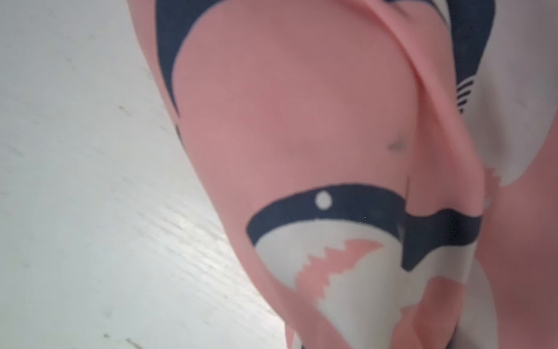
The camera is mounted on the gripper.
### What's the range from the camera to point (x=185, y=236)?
14.1 cm

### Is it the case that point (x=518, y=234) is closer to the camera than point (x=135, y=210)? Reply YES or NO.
YES

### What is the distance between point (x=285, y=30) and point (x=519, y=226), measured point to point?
10.5 cm

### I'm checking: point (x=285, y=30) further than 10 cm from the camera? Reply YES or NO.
NO

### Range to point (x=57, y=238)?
15.3 cm

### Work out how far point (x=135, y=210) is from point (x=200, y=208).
2.7 cm

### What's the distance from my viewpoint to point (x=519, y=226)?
10.5 cm

